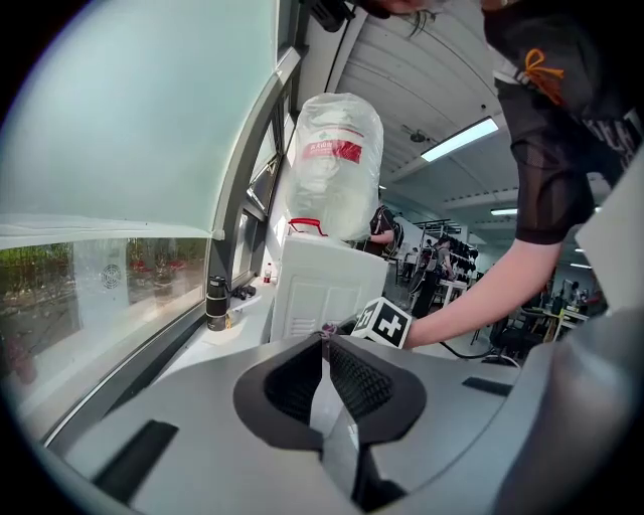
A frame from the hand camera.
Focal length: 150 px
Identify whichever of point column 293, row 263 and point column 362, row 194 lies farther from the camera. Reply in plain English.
Point column 362, row 194, I'd say.

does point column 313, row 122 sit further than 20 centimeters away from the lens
Yes.

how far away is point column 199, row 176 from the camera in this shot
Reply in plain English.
The depth is 48.6 centimeters.

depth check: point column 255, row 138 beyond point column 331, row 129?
Yes.

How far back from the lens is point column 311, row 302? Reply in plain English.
34.0 centimeters, roughly.

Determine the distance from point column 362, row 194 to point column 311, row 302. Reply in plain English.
30.6 centimeters

